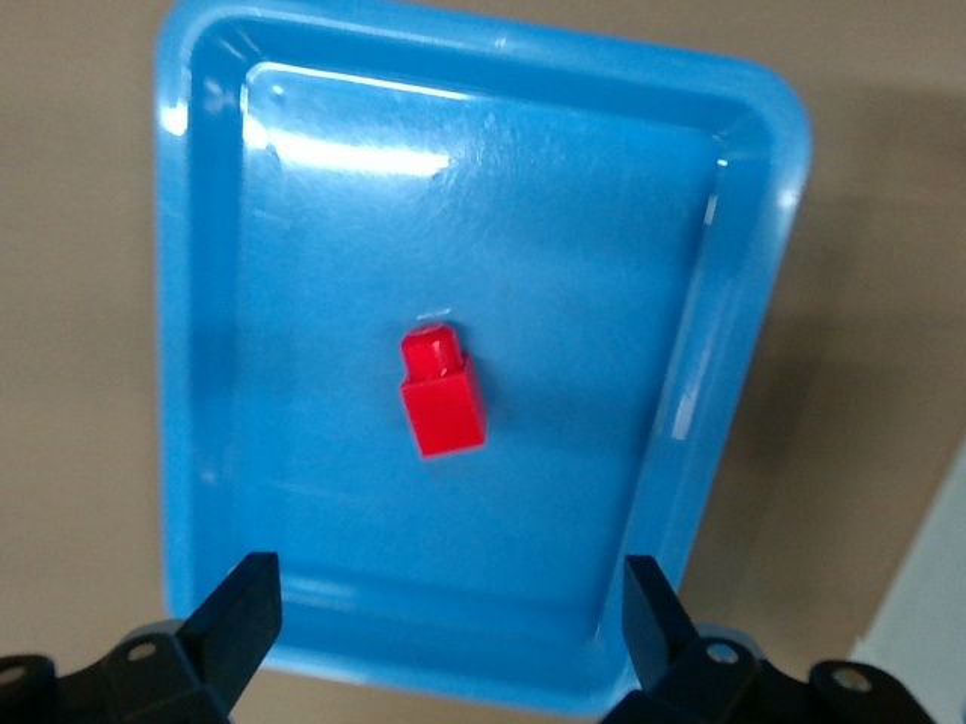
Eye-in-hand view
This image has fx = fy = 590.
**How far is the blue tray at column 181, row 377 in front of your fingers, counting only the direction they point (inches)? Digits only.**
4.2

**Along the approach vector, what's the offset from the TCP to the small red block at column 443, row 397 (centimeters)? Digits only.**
10.0

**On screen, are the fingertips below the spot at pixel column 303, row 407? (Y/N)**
Y

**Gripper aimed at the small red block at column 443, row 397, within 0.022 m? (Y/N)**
N

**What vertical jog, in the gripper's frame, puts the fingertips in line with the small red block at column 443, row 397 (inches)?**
up by 1.6

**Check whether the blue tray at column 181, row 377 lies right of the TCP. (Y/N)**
N

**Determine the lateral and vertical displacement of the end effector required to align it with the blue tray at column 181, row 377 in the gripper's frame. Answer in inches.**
left by 5.1, then up by 1.9

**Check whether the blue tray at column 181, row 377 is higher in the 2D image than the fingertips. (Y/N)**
Y

